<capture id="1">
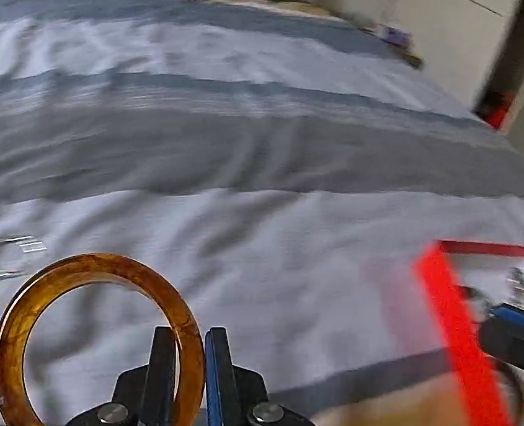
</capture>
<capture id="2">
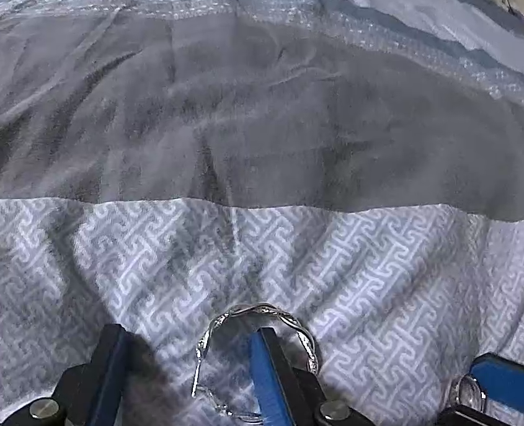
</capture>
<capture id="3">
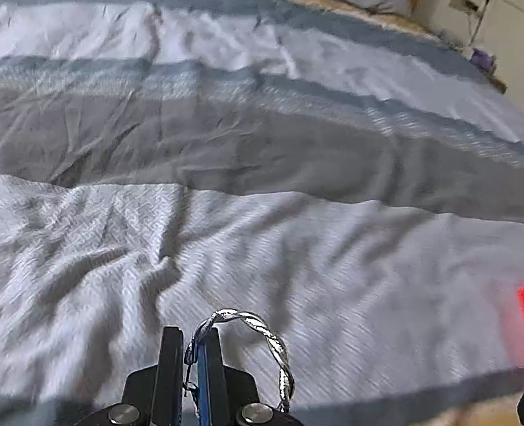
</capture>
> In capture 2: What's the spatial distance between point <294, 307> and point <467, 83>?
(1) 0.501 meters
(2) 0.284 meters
(2) 0.284 meters
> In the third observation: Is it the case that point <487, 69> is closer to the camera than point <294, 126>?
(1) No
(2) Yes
(1) No
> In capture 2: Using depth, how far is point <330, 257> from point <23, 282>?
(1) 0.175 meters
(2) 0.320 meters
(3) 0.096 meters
(3) 0.096 meters
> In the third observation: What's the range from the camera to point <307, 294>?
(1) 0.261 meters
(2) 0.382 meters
(1) 0.261 meters
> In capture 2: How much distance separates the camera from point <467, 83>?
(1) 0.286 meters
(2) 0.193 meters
(1) 0.286 meters
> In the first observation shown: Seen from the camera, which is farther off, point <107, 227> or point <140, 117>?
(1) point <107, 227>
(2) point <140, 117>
(2) point <140, 117>
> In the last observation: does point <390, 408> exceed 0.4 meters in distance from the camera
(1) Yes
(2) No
(2) No
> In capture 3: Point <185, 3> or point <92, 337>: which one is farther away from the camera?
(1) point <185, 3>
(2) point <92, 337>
(1) point <185, 3>
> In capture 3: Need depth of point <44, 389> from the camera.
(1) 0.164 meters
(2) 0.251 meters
(1) 0.164 meters
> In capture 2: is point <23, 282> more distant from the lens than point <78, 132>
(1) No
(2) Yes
(1) No
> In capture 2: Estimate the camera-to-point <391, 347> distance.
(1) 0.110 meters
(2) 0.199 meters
(1) 0.110 meters
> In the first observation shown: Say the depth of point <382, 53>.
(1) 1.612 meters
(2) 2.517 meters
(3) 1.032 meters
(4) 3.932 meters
(3) 1.032 meters
